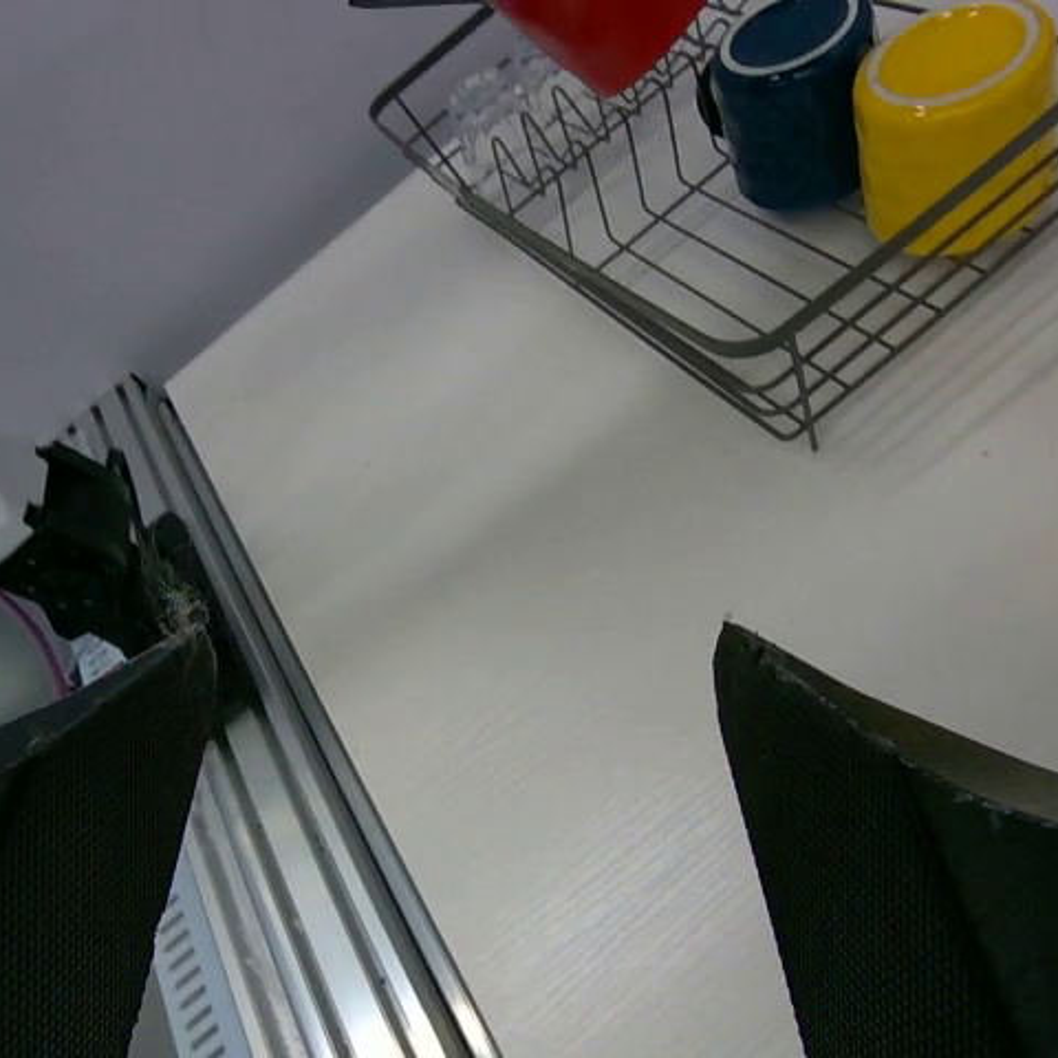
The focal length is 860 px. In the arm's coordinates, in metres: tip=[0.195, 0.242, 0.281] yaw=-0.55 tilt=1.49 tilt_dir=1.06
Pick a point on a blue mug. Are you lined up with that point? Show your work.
Blue mug: at (776, 82)
Where the gripper would land if lowered vertically: (751, 928)
Offset right in the image ≈ 0.106 m
Offset up in the image ≈ 0.373 m
Image right, in the arm's axes = (cos(yaw), sin(yaw)) = (cos(-0.55), sin(-0.55)) = (0.853, -0.523)
Image up, in the arm's axes = (-sin(yaw), cos(yaw)) = (0.523, 0.853)
Move = offset right · image right + offset up · image up = 0.106 · (0.853, -0.523) + 0.373 · (0.523, 0.853) = (0.285, 0.263) m
Goal = tip + move = (0.195, 0.242) + (0.285, 0.263) = (0.480, 0.505) m
Distance to move = √(0.285² + 0.263²) = 0.388 m
Lined up (within 0.02 m)? 0.388 ≥ 0.02, so no
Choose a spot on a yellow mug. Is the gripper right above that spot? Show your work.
Yellow mug: at (964, 78)
Where the gripper would land if lowered vertically: (751, 928)
Offset right in the image ≈ 0.176 m
Offset up in the image ≈ 0.319 m
Image right, in the arm's axes = (cos(yaw), sin(yaw)) = (cos(-0.55), sin(-0.55)) = (0.853, -0.523)
Image up, in the arm's axes = (-sin(yaw), cos(yaw)) = (0.523, 0.853)
Move = offset right · image right + offset up · image up = 0.176 · (0.853, -0.523) + 0.319 · (0.523, 0.853) = (0.317, 0.180) m
Goal = tip + move = (0.195, 0.242) + (0.317, 0.180) = (0.512, 0.422) m
Distance to move = √(0.317² + 0.180²) = 0.365 m
Lined up (within 0.02 m)? 0.365 ≥ 0.02, so no
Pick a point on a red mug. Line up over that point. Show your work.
Red mug: at (605, 42)
Where the gripper would land if lowered vertically: (751, 928)
Offset right in the image ≈ 0.039 m (measured parallel to the ground, though from here the point appears left of the landing spot)
Offset up in the image ≈ 0.249 m
Image right, in the arm's axes = (cos(yaw), sin(yaw)) = (cos(-0.55), sin(-0.55)) = (0.853, -0.523)
Image up, in the arm's axes = (-sin(yaw), cos(yaw)) = (0.523, 0.853)
Move = offset right · image right + offset up · image up = 0.039 · (0.853, -0.523) + 0.249 · (0.523, 0.853) = (0.163, 0.192) m
Goal = tip + move = (0.195, 0.242) + (0.163, 0.192) = (0.358, 0.434) m
Distance to move = √(0.163² + 0.192²) = 0.252 m
Lined up before the move (within 0.02 m)? 0.252 ≥ 0.02, so no
